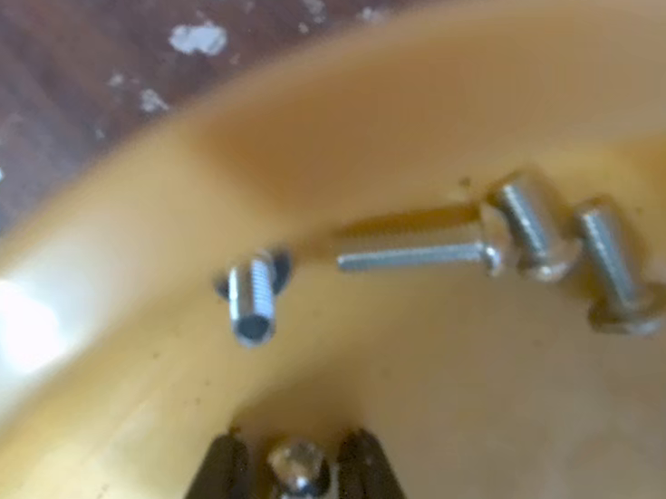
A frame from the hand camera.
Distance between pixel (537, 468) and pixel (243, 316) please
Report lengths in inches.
2.0 inches.
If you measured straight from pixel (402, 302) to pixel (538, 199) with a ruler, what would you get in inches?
0.9 inches.
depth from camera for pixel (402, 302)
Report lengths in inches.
3.7 inches.
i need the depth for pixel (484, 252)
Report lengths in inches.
3.6 inches.
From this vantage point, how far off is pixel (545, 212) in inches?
3.5 inches.
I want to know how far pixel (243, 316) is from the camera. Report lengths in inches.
3.5 inches.
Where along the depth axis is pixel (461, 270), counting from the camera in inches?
3.7 inches.
